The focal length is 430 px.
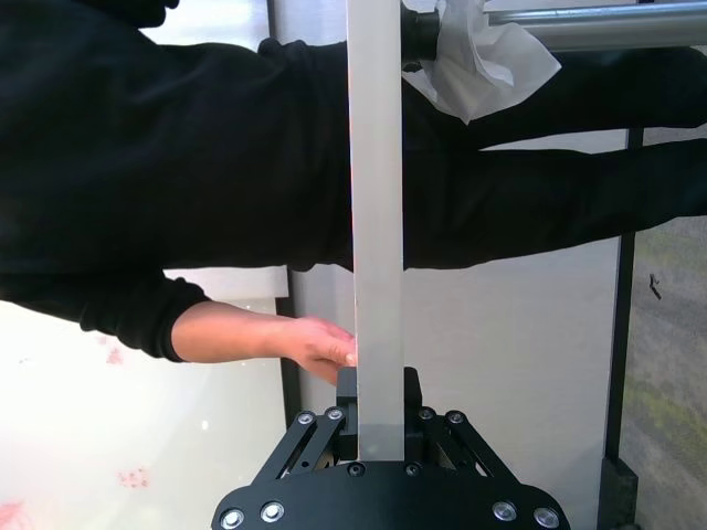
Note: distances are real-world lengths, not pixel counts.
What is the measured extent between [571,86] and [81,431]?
1.584m

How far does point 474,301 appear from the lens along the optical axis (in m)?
1.287

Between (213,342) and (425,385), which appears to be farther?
(425,385)

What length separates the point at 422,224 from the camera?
67.1cm

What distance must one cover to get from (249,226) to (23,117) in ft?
0.968

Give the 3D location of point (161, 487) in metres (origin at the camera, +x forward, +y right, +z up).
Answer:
(1.409, -0.612, -0.715)

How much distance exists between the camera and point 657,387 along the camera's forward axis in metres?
1.165

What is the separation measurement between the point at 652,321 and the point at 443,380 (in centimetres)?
59.7

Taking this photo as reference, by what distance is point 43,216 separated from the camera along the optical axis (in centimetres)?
53.6

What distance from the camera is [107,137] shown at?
21.52 inches

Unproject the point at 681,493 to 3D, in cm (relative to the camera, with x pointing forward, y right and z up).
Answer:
(110.3, 85.2, -57.3)

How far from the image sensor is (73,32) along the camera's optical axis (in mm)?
535

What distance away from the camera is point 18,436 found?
134.8 cm

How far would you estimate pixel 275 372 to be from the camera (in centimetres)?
133.0

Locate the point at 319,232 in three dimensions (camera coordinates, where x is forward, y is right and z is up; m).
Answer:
(0.663, -0.044, 0.057)

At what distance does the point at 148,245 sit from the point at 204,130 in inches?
6.99

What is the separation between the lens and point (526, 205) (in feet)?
2.198

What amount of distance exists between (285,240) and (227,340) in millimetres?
195

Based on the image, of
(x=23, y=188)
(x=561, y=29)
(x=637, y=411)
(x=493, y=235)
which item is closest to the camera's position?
(x=561, y=29)

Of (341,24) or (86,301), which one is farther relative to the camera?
(341,24)

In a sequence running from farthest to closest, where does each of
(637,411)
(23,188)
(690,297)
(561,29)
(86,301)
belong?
1. (637,411)
2. (690,297)
3. (86,301)
4. (23,188)
5. (561,29)

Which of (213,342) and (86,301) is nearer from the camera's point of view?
(213,342)

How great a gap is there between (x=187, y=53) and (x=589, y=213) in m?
0.651
